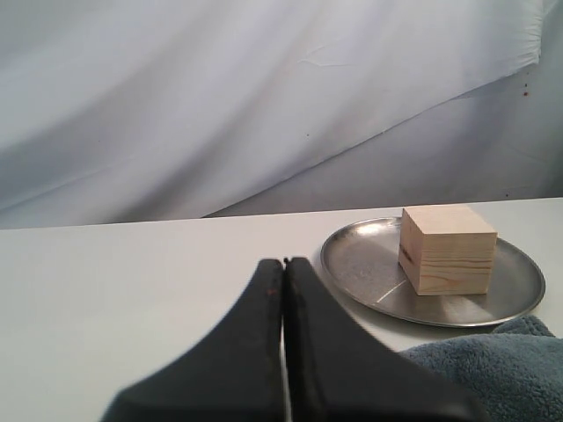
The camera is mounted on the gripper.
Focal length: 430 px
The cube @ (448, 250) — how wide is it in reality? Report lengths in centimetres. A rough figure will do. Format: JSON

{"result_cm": 9}

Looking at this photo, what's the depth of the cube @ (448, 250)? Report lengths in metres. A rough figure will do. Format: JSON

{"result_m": 0.37}

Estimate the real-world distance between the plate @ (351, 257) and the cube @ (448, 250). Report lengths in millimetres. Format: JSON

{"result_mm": 115}

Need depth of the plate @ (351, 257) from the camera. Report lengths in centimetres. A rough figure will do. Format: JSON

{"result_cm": 46}

